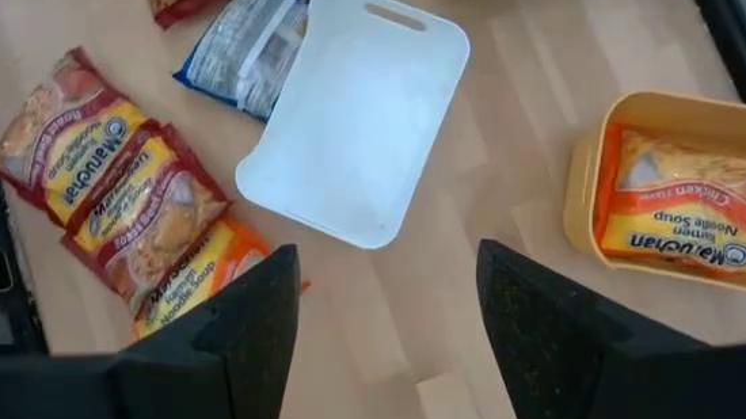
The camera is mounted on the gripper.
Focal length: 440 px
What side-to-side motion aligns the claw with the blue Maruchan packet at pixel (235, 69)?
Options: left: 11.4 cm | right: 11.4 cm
left: 11.4 cm
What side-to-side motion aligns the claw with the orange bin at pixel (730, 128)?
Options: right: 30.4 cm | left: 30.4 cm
right: 30.4 cm
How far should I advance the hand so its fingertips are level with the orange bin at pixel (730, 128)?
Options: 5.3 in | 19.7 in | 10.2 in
10.2 in
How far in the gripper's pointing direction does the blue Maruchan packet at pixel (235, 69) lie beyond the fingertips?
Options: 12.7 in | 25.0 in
12.7 in
